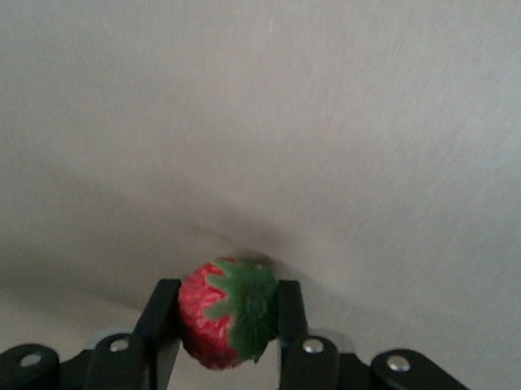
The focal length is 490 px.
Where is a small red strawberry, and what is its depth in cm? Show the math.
Pixel: (217, 320)
Edges: (228, 258), (228, 368)
Size in pixels = 368 - 258 = 110 px
Real size ≈ 3.1 cm
Distance from the camera = focal length · real size / size in pixels = 490 · 3.1 / 110 = 13.8 cm
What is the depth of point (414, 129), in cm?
15.5
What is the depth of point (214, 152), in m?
0.157
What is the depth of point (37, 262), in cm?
16.4
